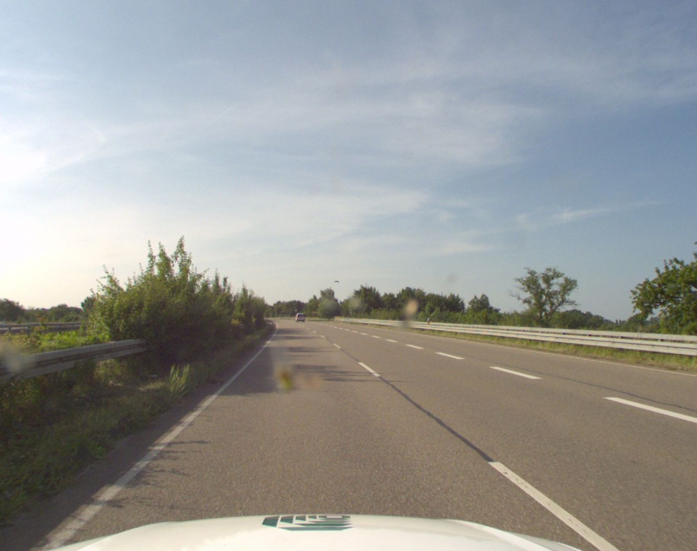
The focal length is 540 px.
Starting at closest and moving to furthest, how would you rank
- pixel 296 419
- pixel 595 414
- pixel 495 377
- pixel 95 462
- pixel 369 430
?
pixel 95 462, pixel 369 430, pixel 296 419, pixel 595 414, pixel 495 377

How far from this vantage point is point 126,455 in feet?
18.8

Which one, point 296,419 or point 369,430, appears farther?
point 296,419

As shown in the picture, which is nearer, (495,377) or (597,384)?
(597,384)

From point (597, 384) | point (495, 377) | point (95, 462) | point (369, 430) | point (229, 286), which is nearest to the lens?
point (95, 462)

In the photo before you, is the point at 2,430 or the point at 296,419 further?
the point at 296,419

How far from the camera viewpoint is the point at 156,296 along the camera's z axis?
39.6 ft

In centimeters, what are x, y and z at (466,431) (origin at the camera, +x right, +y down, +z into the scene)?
(150, 201, 705)

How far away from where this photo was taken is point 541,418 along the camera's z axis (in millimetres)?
8219

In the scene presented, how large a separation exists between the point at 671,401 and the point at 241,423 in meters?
7.63

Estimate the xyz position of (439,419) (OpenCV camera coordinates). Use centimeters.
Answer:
(130, 211, 797)

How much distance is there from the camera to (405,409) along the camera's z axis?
28.9 feet

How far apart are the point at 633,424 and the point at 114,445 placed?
6986mm

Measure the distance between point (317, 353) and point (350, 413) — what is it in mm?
13411

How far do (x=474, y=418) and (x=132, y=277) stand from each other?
9187mm

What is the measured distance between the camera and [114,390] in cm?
911

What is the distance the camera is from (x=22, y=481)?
4.14 m

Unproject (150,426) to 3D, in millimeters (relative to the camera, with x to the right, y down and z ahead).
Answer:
(-2829, 2121, 7295)

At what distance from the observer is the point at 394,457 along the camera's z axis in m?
5.74

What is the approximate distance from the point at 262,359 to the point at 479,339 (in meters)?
16.2

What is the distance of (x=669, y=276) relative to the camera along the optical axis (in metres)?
32.7

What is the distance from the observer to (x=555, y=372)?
14766mm

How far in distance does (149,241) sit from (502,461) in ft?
42.8
